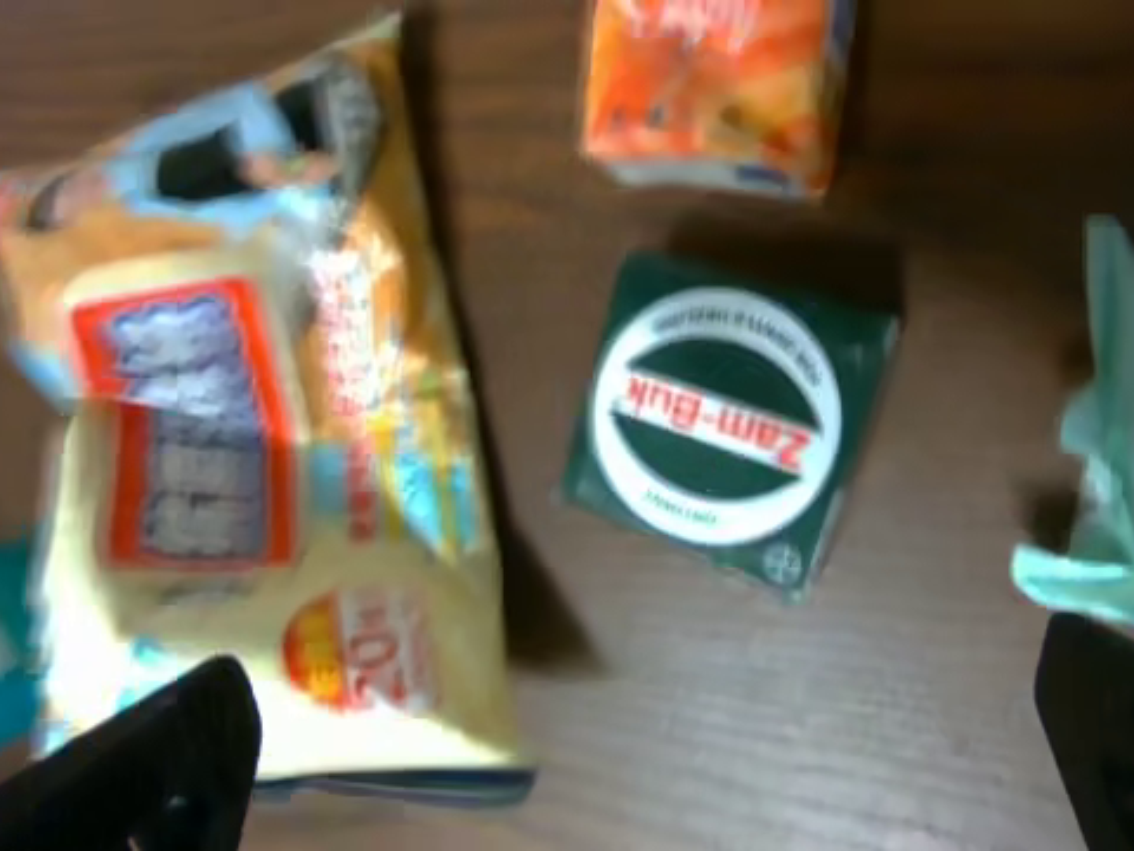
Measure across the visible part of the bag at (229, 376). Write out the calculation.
Real span ≈ 17.0 cm
Endpoints: (188, 105), (291, 778)
Span in pixels = √((291 − 188)² + (778 − 105)²) = 681 px
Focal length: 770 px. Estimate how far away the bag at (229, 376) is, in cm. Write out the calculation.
Depth = focal length × real span / span in pixels = 770 × 17.0 / 681 = 19.2 cm
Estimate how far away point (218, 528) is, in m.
0.19
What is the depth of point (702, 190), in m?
0.19
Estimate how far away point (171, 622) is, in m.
0.17
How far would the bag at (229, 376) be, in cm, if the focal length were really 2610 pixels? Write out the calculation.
Depth = focal length × real span / span in pixels = 2610 × 17.0 / 681 = 65.2 cm
